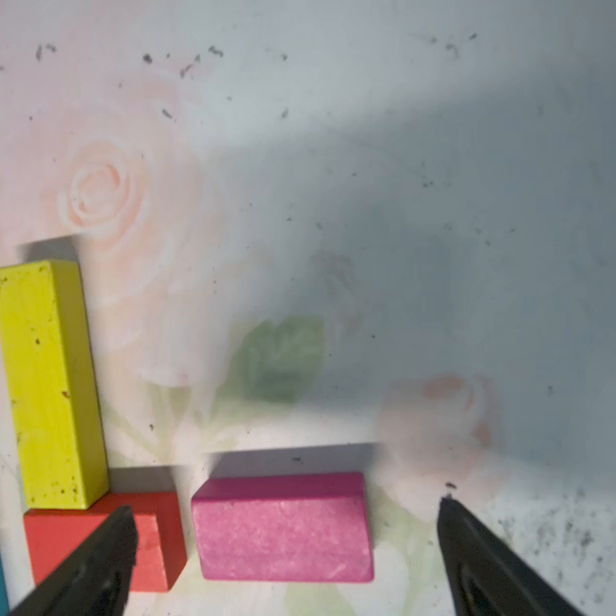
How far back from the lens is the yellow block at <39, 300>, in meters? About 0.129m from the camera.
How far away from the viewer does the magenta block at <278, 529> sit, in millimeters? I'd say 115mm.
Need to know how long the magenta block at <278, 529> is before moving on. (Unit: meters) It measures roughly 0.059m.
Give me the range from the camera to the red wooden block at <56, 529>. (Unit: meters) 0.136m, roughly.
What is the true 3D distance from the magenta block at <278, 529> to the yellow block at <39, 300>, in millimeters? Estimated: 116mm.
